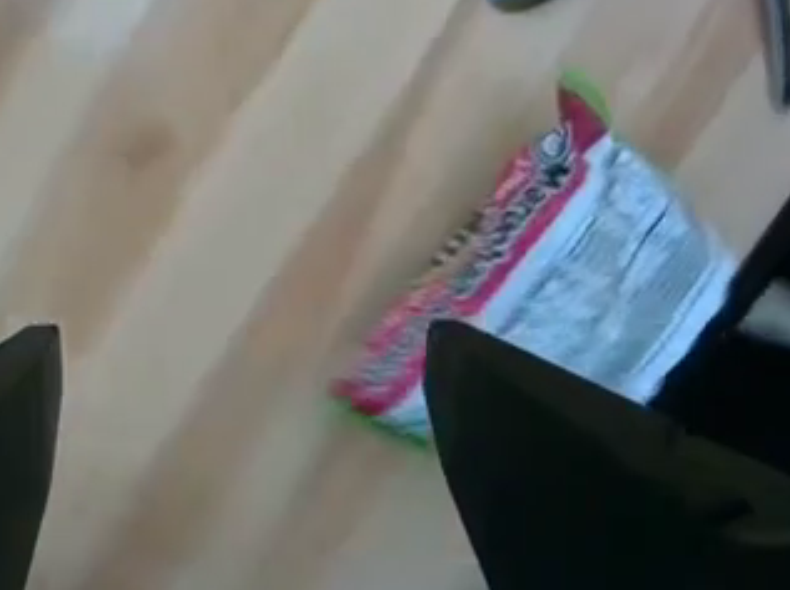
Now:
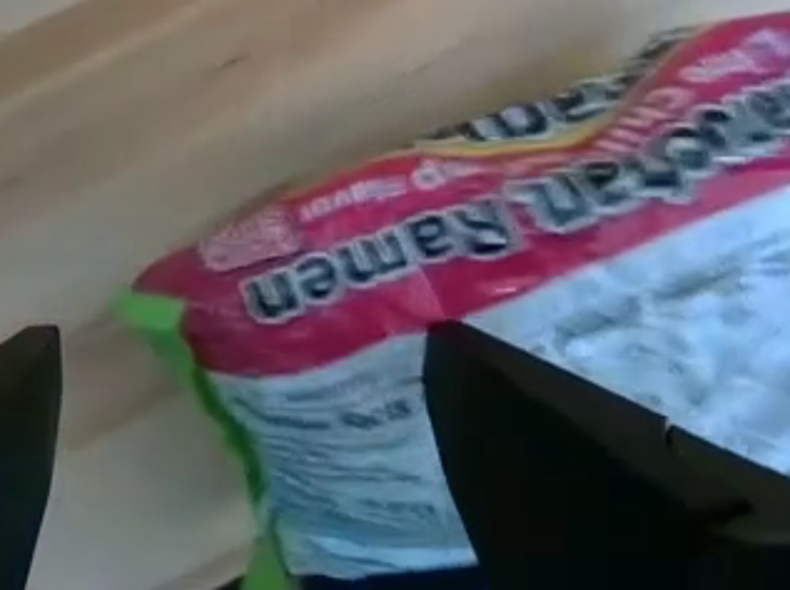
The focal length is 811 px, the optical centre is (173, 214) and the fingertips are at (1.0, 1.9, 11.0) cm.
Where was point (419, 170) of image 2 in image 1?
[410, 297]
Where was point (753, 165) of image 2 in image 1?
[527, 229]
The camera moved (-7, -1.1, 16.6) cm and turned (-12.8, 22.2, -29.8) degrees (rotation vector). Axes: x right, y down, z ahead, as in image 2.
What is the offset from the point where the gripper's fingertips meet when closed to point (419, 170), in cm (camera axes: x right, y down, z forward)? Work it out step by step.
Same point in image 1: (410, 297)
Lens distortion: small
With the camera's turn undone = (410, 297) rotated by (12.8, -22.2, 29.8) degrees = (77, 145)
Parallax in x = 77 − 419 = -342 px
Pixels from centre = 77 − 173 = -96 px
Depth = (focal length × move right − pixels from centre × move ahead) ÷ parallax = (811 × (-7) − (-96) × 16.6) ÷ (-342) = (-5677 − (-1593.6)) ÷ (-342) = -4083.4 ÷ (-342) = 11.9 cm
Right of the camera = (x − centre x) × depth ÷ focal length = (419 − 173) × 11.9 ÷ 811 = 3.6 cm
Down from the camera = (y − centre y) × depth ÷ focal length = (170 − 214) × 11.9 ÷ 811 = -0.6 cm
Offset = (right, down, depth) − fingertips = (3.6, -0.6, 11.9) − (1.0, 1.9, 11.0) = (2.6, -2.5, 0.9) cm
If I closed now, would that point be between the fingertips? no
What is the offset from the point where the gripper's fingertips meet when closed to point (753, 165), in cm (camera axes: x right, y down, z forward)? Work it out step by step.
Same point in image 1: (527, 229)
Lens distortion: small
With the camera's turn undone = (527, 229) rotated by (12.8, -22.2, 29.8) degrees = (200, 142)
Parallax in x = 200 − 753 = -553 px
Pixels from centre = 200 − 173 = 27 px
Depth = (focal length × move right − pixels from centre × move ahead) ÷ parallax = (811 × (-7) − 27 × 16.6) ÷ (-553) = (-5677 − 448.2) ÷ (-553) = -6125.2 ÷ (-553) = 11.1 cm
Right of the camera ≈ 8.1 cm
Down from the camera ≈ -0.7 cm
Offset = (right, down, depth) − fingertips = (8.1, -0.7, 11.1) − (1.0, 1.9, 11.0) = (7.1, -2.6, 0.1) cm
If I closed now, would that point be between the fingertips? no
